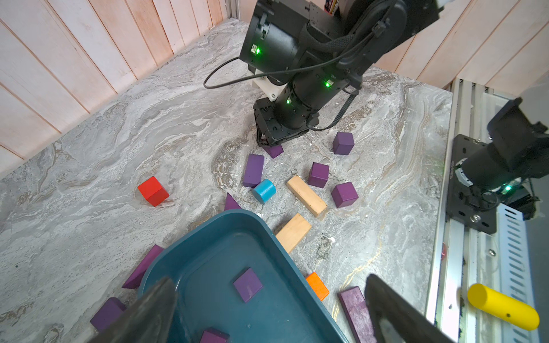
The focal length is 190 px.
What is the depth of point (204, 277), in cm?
27.4
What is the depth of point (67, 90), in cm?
39.9
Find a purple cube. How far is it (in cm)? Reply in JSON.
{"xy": [344, 193], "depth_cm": 31.4}
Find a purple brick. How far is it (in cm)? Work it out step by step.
Pixel: (254, 166)
Opposite edges: (250, 187), (257, 155)
Apparent size = sqrt((257 - 250)^2 + (187 - 155)^2) = 33 px
Actual size: about 6.1 cm
Distance from the camera = focal length * actual size / apparent size = 190 * 6.1 / 33 = 35.1 cm
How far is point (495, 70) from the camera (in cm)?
47.2
